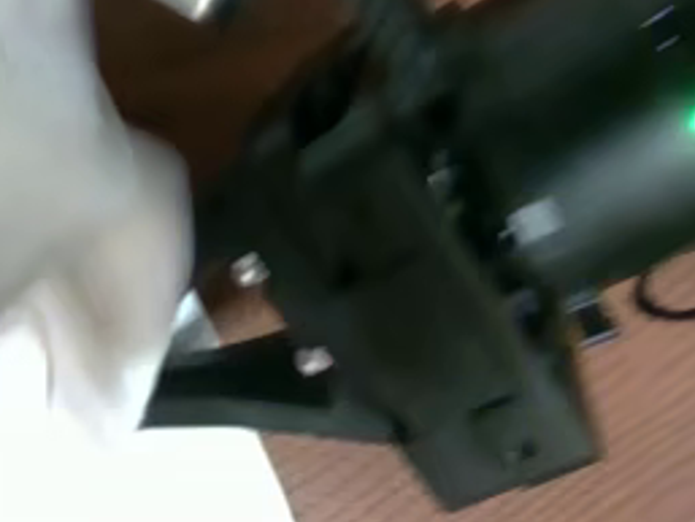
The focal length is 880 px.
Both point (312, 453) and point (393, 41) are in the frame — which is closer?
point (393, 41)

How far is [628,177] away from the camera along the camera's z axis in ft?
0.441

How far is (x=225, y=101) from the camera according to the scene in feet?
0.747

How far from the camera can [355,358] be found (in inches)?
5.68

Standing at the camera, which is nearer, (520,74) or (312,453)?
(520,74)

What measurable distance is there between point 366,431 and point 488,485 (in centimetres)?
3.0

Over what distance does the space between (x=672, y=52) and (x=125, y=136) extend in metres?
0.117

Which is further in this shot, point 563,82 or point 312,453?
point 312,453

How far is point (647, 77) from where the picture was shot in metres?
0.129

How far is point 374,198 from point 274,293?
0.034 meters

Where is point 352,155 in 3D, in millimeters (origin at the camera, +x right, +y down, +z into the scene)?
(0, -16, 130)

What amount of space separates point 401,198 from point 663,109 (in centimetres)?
4.0

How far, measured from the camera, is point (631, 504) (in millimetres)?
275

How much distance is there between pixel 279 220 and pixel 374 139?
2.5 centimetres

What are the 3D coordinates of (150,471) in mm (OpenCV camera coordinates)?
(-46, 49, 203)

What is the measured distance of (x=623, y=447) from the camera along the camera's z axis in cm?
27.5

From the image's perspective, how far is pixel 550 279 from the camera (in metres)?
0.141

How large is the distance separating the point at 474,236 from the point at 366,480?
4.76 inches

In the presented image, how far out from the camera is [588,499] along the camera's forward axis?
0.878 ft

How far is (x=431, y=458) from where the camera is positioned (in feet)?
0.467

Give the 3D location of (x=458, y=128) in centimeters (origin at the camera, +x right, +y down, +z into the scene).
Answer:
(1.7, -2.0, 13.6)
